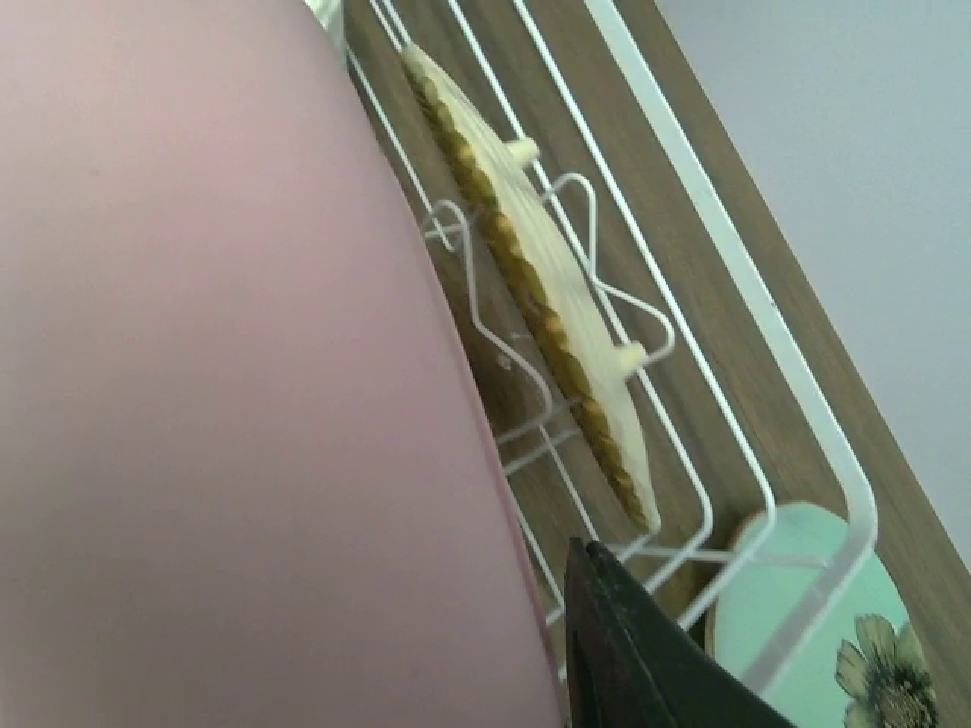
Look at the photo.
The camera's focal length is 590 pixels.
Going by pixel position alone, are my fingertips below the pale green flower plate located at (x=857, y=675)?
No.
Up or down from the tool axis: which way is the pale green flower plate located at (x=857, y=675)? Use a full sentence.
To aim directly at the pale green flower plate located at (x=857, y=675), the end effector must shift, in its own frame, down.
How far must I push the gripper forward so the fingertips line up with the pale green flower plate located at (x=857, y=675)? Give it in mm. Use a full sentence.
The pale green flower plate located at (x=857, y=675) lies ahead of the gripper tips, along the gripper axis, by 172 millimetres.
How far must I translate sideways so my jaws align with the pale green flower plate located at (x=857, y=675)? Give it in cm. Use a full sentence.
The horizontal offset in the image from the tool tip to the pale green flower plate located at (x=857, y=675) is 22.3 centimetres to the right.
